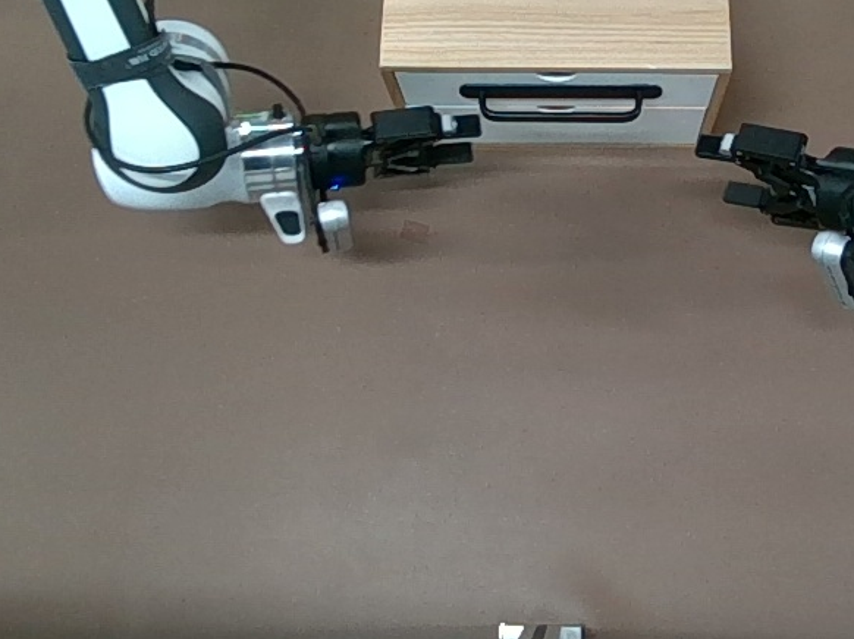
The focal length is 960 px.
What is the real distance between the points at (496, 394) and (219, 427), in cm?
30.1
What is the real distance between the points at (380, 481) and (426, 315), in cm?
18.5
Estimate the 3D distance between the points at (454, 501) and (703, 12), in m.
0.571
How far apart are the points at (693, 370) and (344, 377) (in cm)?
38.7
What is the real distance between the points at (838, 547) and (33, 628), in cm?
82.9
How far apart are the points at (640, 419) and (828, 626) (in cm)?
27.7
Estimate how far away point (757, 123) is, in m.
1.155
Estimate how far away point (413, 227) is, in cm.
111.3
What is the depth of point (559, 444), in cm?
103.2
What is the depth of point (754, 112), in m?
1.163
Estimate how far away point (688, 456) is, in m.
1.029
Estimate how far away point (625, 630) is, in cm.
96.4
